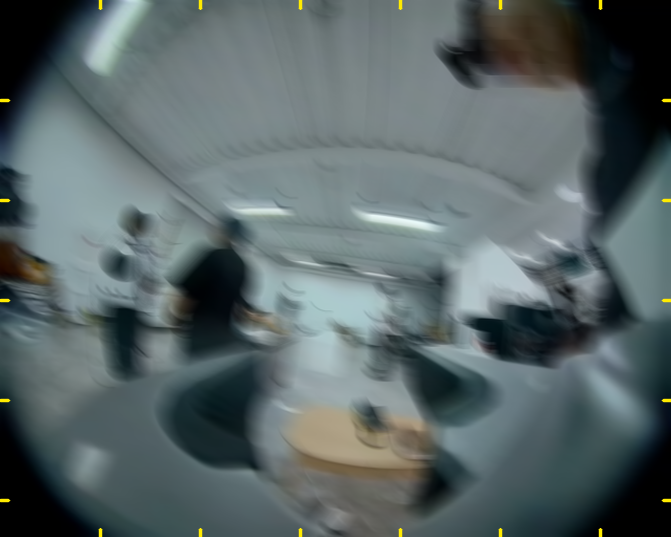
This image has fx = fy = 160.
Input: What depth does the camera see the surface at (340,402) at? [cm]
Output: 159
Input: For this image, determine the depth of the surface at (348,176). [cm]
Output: 191
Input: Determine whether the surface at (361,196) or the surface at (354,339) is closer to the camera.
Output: surface at (361,196)
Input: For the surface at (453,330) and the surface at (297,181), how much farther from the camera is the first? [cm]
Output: 76
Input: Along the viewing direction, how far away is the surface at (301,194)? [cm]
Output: 242
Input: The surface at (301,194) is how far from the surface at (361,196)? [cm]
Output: 98
